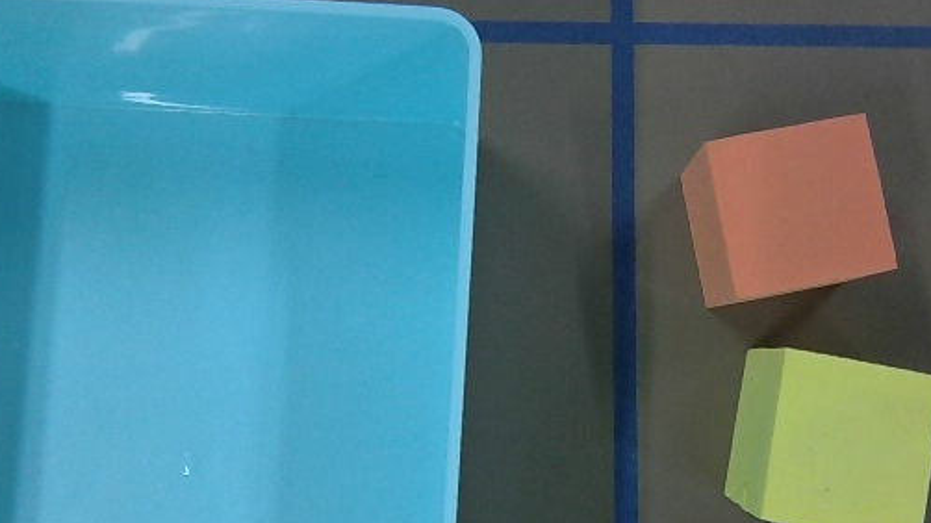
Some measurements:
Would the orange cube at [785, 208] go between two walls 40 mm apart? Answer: no
